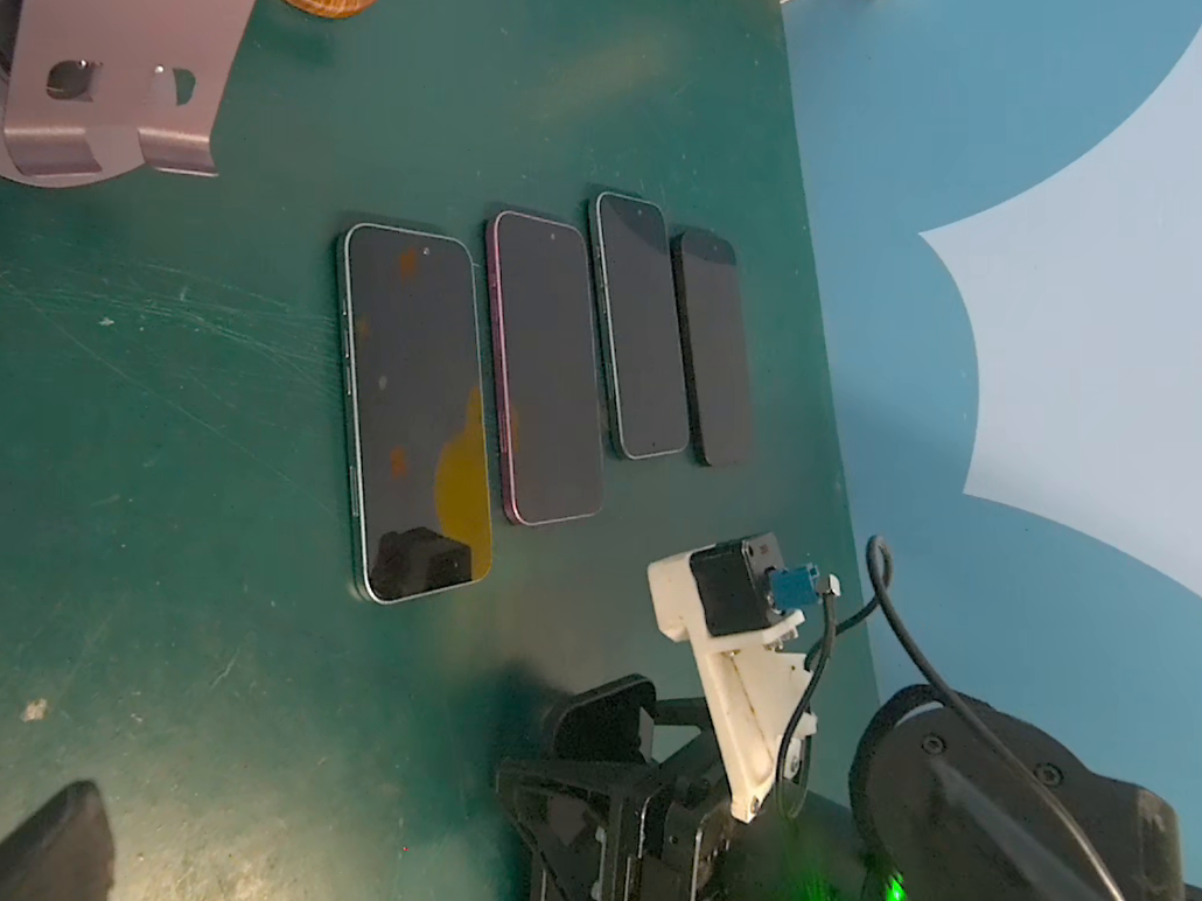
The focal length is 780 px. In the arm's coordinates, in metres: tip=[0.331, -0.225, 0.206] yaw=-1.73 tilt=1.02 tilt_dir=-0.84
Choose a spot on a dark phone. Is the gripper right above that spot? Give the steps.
Dark phone: pixel (407, 271)
Where the gripper would land: (9, 682)
Offset right in the image ≈ 0.132 m
Offset up in the image ≈ 0.147 m
Image right, in the arm's axes = (cos(yaw), sin(yaw)) = (cos(-1.73), sin(-1.73)) = (-0.159, -0.987)
Image up, in the arm's axes = (-sin(yaw), cos(yaw)) = (0.987, -0.159)
Move = offset right · image right + offset up · image up = 0.132 · (-0.159, -0.987) + 0.147 · (0.987, -0.159) = (0.124, -0.154) m
New position = tip + move = (0.331, -0.225) + (0.124, -0.154) = (0.455, -0.379) m
Distance to move = √(0.124² + (-0.154)²) = 0.198 m
Lined up (within 0.02 m)? 0.198 ≥ 0.02, so no
